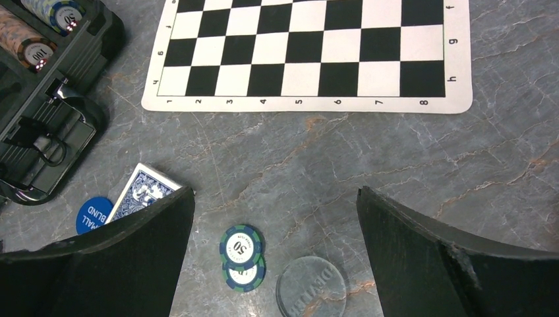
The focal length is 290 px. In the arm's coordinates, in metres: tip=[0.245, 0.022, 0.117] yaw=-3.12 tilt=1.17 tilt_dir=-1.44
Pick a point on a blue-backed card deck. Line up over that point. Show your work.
Blue-backed card deck: at (150, 185)
Going straight down, the gripper lands at: (308, 210)
Offset right in the picture: about -0.150 m
Offset up in the picture: about 0.026 m
Picture right, in the arm's axes = (cos(yaw), sin(yaw)) = (cos(-3.12), sin(-3.12)) = (-1.000, -0.022)
Picture up, in the arm's axes = (-sin(yaw), cos(yaw)) = (0.022, -1.000)
Move = offset right * picture right + offset up * picture up = -0.150 * (-1.000, -0.022) + 0.026 * (0.022, -1.000) = (0.151, -0.023) m
Target = tip + move = (0.245, 0.022) + (0.151, -0.023) = (0.396, -0.001) m
Length of the move = sqrt(0.151^2 + (-0.023)^2) = 0.153 m
Already lined up (within 0.02 m)? 0.153 >= 0.02, so no
